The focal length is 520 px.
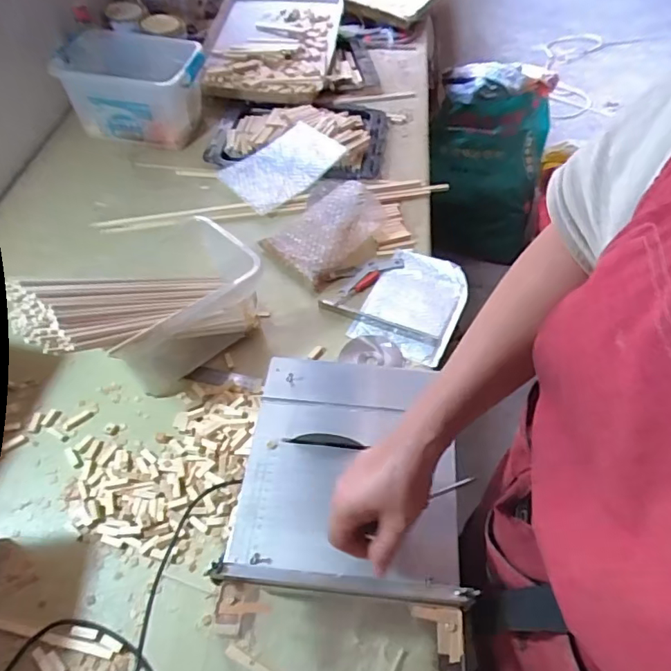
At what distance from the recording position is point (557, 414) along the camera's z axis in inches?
12.62

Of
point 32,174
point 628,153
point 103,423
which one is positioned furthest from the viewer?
point 32,174

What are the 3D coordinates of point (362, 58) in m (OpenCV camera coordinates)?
(0.072, -0.729, 1.357)

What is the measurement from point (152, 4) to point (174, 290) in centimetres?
89.6

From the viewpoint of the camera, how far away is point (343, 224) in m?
0.890

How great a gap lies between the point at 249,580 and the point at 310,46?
1229 mm

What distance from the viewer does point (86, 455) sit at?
67.4 cm

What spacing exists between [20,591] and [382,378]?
1.567ft

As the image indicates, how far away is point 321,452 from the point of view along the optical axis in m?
0.584

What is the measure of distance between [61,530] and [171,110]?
80.5 centimetres

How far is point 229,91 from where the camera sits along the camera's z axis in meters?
1.160

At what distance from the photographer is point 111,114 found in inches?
40.47

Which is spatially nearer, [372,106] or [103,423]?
[103,423]

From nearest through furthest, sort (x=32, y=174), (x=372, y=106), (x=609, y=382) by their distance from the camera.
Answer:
(x=609, y=382), (x=32, y=174), (x=372, y=106)

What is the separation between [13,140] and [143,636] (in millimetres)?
1154

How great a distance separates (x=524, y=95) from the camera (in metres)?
1.737

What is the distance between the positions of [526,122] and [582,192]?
164.8 centimetres

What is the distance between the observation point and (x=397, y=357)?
2.551 ft

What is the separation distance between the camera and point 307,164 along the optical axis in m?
1.029

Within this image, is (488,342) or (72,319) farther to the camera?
(72,319)

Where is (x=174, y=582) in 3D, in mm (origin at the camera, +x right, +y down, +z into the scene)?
(-183, 280, 587)

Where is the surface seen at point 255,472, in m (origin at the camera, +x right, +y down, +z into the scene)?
(-0.088, 0.151, 0.571)

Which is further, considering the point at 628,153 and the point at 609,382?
the point at 628,153
